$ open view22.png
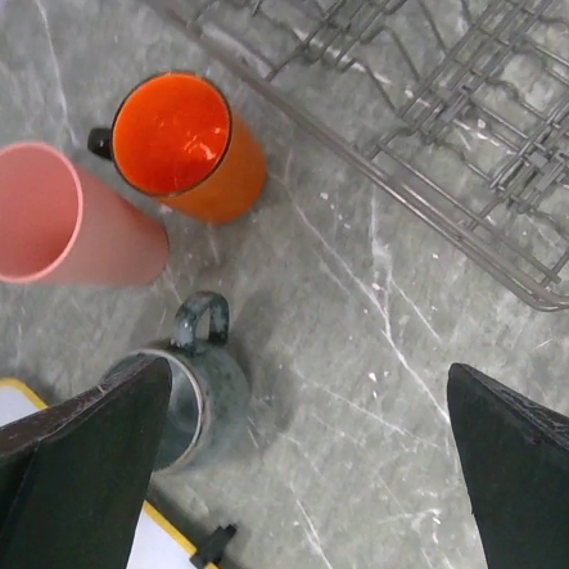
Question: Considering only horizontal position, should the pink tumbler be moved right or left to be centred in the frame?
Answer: Right

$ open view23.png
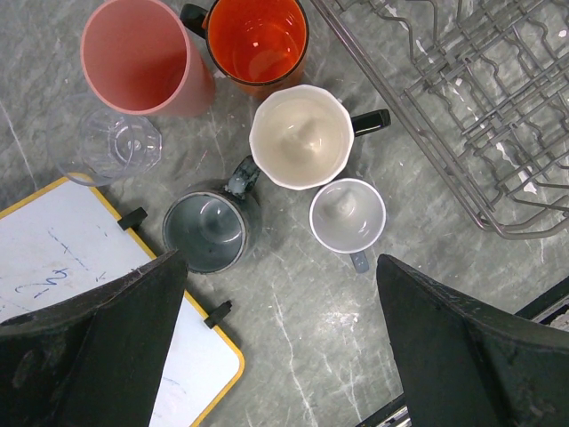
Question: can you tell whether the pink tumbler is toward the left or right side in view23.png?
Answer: Left

